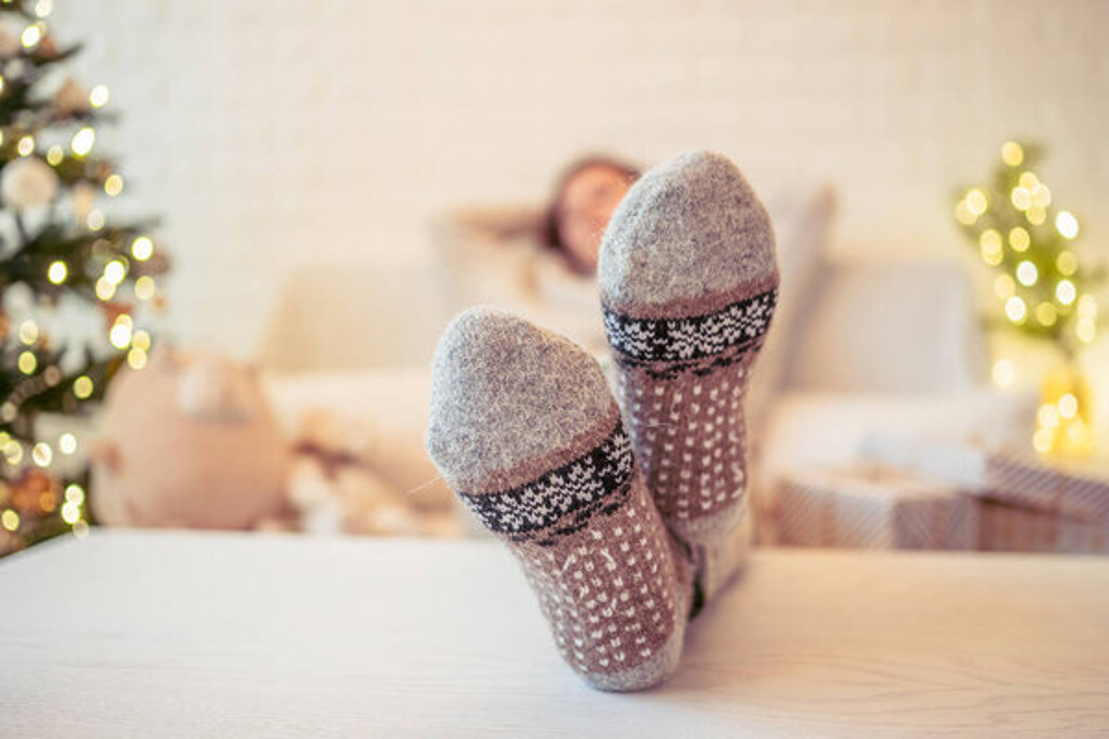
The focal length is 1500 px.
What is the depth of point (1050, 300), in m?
3.19
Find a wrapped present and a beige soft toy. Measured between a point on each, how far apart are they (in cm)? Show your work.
Wrapped present: at (873, 510), depth ≈ 216.1 cm
Beige soft toy: at (189, 448), depth ≈ 243.5 cm
Difference in the image plane ≈ 105.2 cm
Depth difference = 243.5 - 216.1 = 27.4 cm
Distance = sqrt(difference in the image plane^2 + depth difference^2) = sqrt(105.2^2 + 27.4^2) = 108.7 cm
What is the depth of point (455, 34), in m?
3.59
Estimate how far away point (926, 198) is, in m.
3.46
